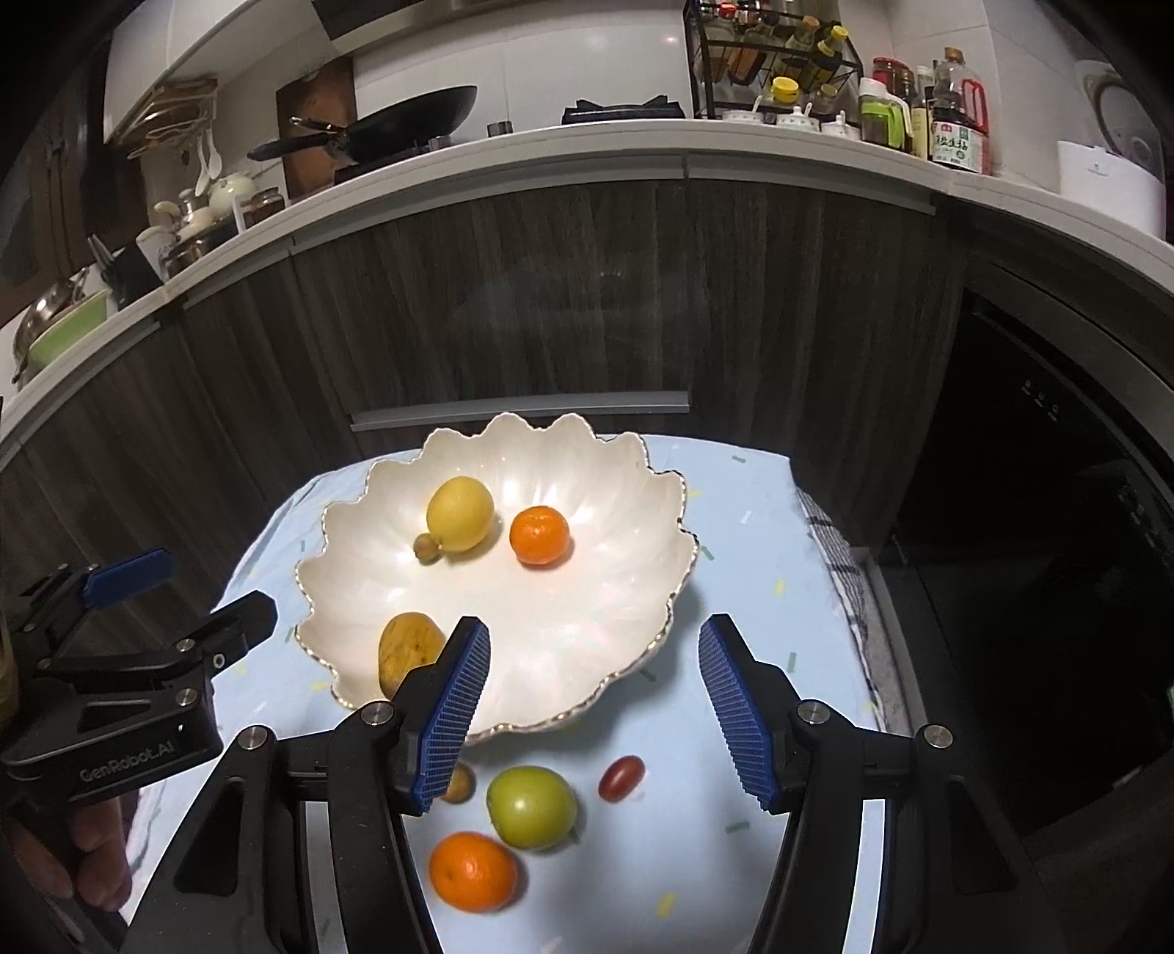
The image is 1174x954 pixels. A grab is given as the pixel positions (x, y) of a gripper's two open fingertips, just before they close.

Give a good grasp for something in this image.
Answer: [[503, 547], [585, 546]]

